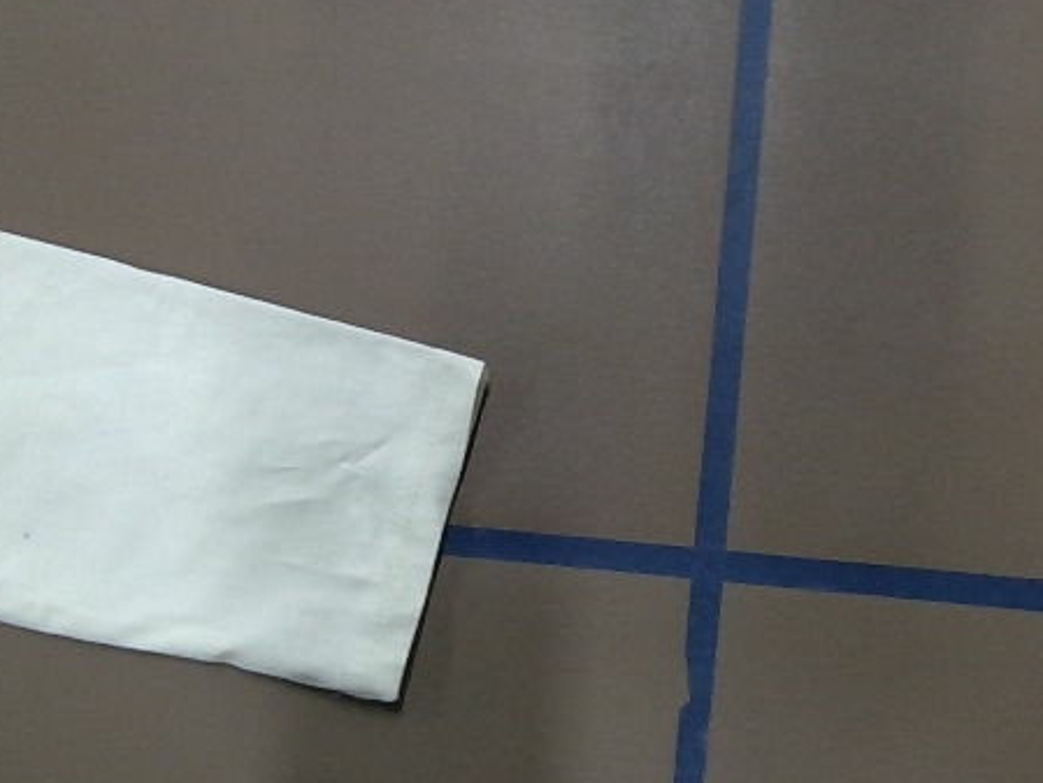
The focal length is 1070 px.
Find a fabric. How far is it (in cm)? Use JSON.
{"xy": [59, 442], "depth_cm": 36.3}
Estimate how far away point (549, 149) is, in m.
0.352
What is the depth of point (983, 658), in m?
0.335
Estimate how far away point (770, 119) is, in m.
0.346
